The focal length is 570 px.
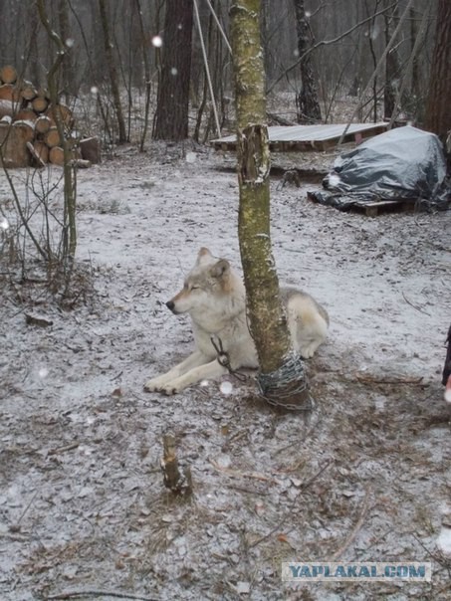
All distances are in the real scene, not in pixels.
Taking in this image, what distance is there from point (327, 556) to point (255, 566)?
336 mm

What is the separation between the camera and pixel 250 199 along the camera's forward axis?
3104 millimetres

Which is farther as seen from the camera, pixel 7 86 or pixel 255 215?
pixel 7 86

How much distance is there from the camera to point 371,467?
315cm

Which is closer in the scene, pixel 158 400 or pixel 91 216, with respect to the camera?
pixel 158 400

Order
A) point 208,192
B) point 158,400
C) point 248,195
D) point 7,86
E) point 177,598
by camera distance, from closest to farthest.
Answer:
point 177,598
point 248,195
point 158,400
point 208,192
point 7,86

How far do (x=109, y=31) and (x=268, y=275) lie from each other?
11814mm

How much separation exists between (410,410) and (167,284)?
275cm

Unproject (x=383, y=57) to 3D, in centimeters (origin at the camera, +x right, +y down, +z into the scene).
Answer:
(151, -232, 547)

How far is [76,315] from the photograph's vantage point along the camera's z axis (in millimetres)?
4777

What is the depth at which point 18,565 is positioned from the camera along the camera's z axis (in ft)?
8.26

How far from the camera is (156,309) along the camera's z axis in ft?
16.7

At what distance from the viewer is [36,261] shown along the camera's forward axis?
207 inches

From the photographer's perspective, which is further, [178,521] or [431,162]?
[431,162]

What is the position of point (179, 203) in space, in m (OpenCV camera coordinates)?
(-0.68, -1.45, 8.57)

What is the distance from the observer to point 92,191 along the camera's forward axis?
8953 mm

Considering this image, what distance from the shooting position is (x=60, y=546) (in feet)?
8.59

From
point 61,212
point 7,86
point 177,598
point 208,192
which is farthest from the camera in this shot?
point 7,86

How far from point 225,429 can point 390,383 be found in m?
1.29

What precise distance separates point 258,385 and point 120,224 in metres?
4.50

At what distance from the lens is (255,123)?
9.78 ft

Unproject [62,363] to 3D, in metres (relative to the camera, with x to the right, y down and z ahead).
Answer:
(-1.17, 0.45, 4.11)

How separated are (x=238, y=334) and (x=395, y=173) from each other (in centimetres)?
531
